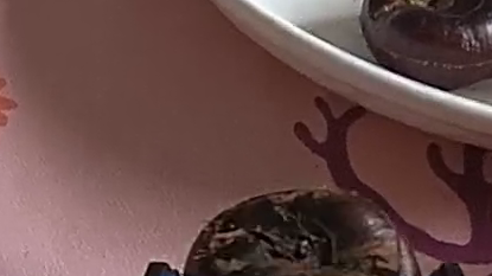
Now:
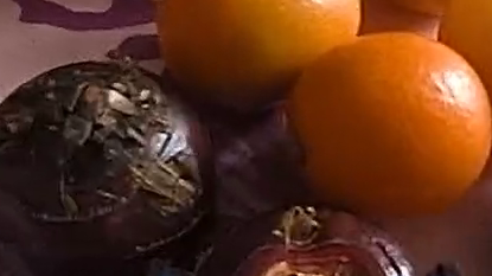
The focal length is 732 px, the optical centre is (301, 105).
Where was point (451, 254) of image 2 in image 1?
out of view
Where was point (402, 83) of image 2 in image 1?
out of view
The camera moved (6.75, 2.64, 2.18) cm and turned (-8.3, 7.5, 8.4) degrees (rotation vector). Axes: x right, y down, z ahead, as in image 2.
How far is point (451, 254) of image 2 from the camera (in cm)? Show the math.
Same point in image 1: out of view, so can't triangulate
Depth ≈ 13.6 cm
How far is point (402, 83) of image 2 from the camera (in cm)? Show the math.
Same point in image 1: out of view, so can't triangulate
Depth ≈ 12.3 cm
